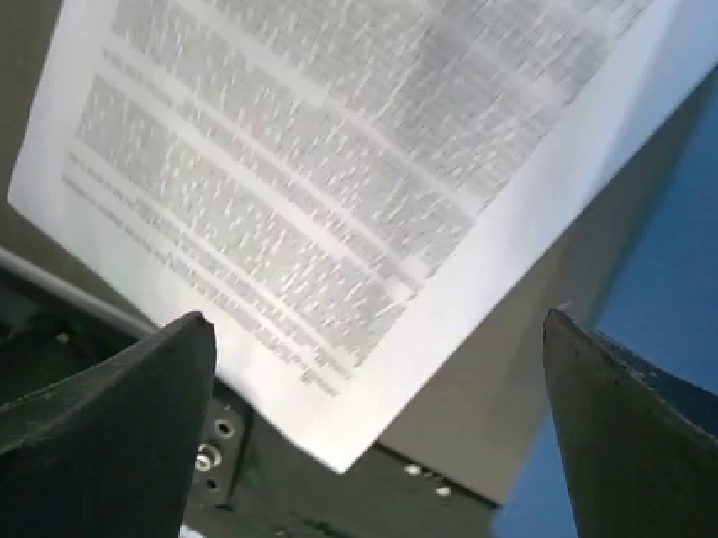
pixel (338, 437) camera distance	30 cm
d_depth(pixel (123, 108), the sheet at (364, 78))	5 cm
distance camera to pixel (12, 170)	32 cm
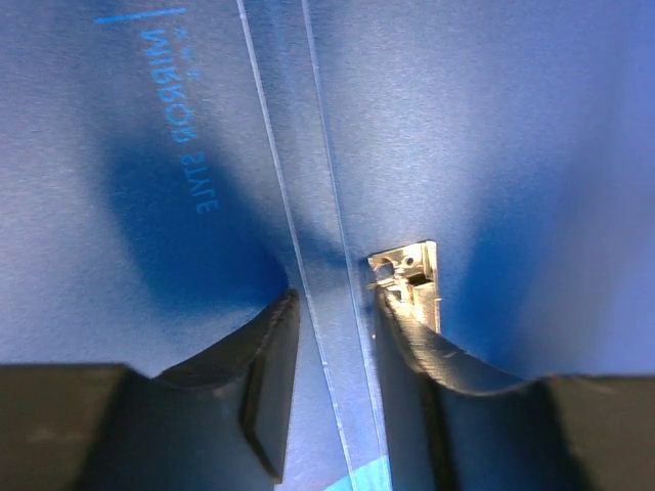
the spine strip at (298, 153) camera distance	13 cm
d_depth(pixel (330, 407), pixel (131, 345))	4 cm
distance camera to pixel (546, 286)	19 cm
